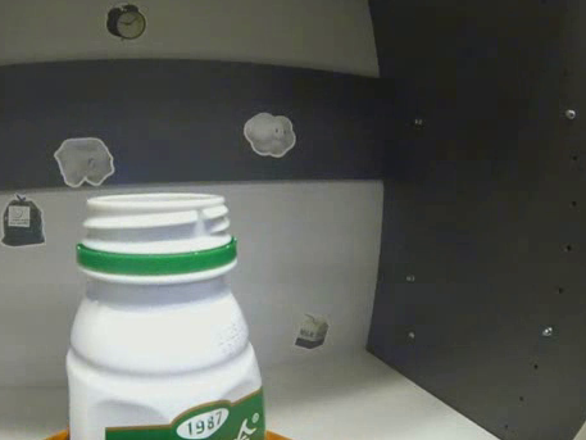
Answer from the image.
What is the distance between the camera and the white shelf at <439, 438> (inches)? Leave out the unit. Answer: 10.9
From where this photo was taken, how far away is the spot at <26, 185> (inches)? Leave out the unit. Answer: 10.7
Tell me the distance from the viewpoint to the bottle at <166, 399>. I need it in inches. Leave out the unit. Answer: 2.9
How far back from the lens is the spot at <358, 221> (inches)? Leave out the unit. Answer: 16.3
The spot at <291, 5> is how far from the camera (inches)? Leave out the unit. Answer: 14.0
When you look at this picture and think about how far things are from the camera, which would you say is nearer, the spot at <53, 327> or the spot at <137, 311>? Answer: spot at <137, 311>
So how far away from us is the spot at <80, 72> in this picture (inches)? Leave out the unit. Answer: 11.0
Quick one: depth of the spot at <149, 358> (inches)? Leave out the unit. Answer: 2.9
